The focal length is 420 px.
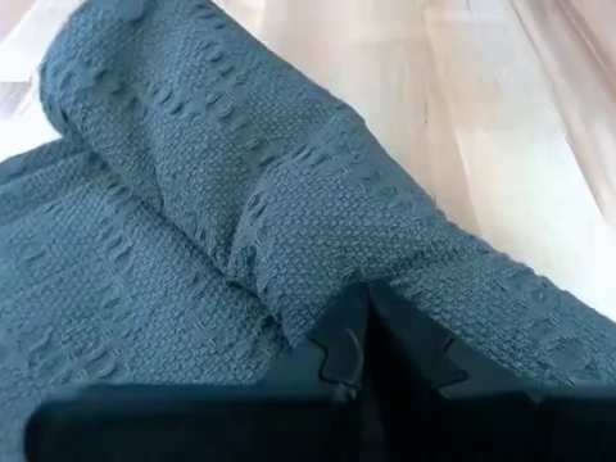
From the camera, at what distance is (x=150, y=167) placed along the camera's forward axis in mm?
148

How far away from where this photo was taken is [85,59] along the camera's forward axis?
0.153m

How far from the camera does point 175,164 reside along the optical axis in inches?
5.53

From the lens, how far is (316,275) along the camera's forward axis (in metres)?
0.109

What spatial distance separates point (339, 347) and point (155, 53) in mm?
135

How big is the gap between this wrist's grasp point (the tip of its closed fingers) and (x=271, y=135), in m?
0.064

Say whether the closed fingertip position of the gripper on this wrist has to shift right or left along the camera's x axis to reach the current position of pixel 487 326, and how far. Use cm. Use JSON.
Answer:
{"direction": "right", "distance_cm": 2.6}

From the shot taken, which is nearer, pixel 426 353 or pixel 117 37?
pixel 426 353

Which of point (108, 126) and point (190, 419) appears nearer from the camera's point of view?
point (190, 419)

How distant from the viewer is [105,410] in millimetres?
35

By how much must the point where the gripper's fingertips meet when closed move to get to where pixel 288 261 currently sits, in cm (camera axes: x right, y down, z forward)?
(-2.2, -1.2, 0.3)

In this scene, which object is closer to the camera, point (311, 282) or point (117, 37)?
point (311, 282)

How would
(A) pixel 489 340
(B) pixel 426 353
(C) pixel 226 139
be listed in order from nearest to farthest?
(B) pixel 426 353, (A) pixel 489 340, (C) pixel 226 139

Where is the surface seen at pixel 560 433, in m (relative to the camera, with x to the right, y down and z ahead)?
(0.021, 0.017, 0.034)

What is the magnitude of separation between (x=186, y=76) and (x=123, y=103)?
0.089 feet

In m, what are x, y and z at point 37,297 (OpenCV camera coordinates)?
(-0.099, 0.024, 0.157)

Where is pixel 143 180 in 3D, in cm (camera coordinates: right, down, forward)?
(-5.8, -1.8, 14.9)

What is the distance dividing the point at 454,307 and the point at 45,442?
8.5 cm

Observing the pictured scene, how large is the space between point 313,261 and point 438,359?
0.050 m

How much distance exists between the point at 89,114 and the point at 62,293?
0.066m

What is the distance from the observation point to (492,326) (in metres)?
0.095

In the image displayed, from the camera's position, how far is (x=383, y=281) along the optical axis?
10.5 cm

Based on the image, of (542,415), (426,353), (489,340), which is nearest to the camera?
(542,415)

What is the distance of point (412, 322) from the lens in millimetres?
79

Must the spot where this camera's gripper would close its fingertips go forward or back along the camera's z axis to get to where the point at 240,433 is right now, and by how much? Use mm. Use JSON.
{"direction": "back", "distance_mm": 74}

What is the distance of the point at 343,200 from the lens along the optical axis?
114 mm

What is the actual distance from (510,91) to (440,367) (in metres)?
0.188
